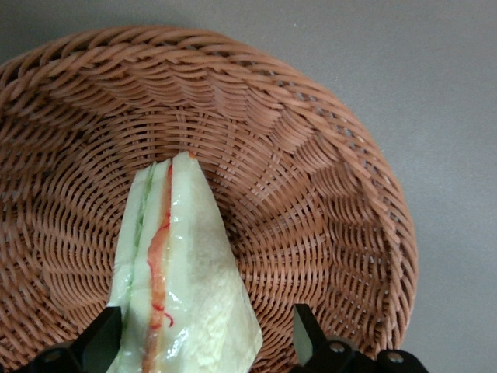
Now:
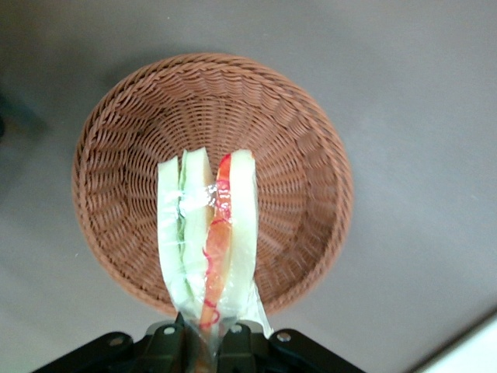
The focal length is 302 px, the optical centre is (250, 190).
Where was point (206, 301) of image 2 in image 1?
moved
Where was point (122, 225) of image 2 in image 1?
[35, 318]
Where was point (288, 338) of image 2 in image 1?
on the gripper
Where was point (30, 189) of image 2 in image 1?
out of view
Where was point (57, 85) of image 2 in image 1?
out of view
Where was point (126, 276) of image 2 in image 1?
out of view
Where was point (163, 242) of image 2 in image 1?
moved
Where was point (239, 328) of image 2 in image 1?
on the gripper
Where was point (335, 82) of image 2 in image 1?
[373, 74]
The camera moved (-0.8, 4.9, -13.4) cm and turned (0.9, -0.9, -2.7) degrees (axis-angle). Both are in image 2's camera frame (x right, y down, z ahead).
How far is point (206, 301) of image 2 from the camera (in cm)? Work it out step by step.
Same point in image 1: it moved, so can't triangulate
Depth ≈ 11.8 cm
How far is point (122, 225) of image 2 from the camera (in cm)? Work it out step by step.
Same point in image 1: (35, 318)
Lens distortion: small
Corrected for the turn = (35, 318) rotated by (-0.9, 0.9, 2.7) degrees = (35, 312)
Parallax in x = 35 - 122 = -87 px
Pixels from centre = 35 - 250 = -215 px
Depth = (focal length * move right - pixels from centre * move ahead) / parallax = (302 * (-0.8) - (-215) * (-13.4)) / (-87) = (-241.6 - 2881) / (-87) = -3122.6 / (-87) = 35.9 cm
